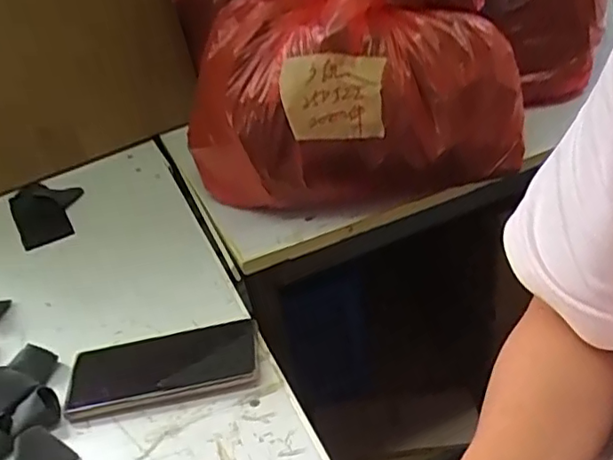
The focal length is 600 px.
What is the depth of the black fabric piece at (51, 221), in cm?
70.4
